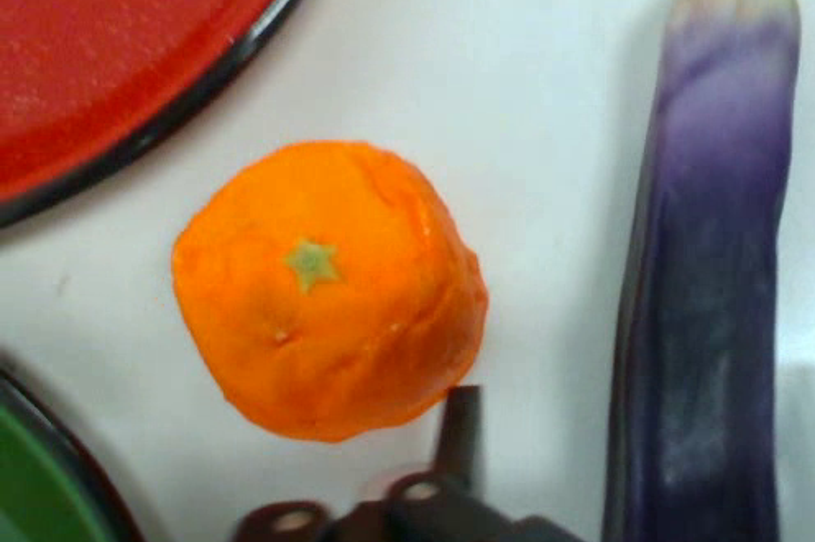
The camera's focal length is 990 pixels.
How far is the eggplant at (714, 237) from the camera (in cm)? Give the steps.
True span ≈ 3.2 cm
Opposite edges: (632, 235), (776, 240)
Span in the image = √((776 - 632)² + (240 - 235)²) = 144 px
Distance from the camera = focal length · true span / span in the image = 990 · 3.2 / 144 = 22.0 cm
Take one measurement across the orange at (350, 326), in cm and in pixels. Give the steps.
True span ≈ 6.6 cm
Opposite edges: (254, 162), (407, 423)
Span in the image = √((407 - 254)² + (423 - 162)²) = 303 px
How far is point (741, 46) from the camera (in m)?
0.22
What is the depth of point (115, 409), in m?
0.24
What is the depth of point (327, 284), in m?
0.19
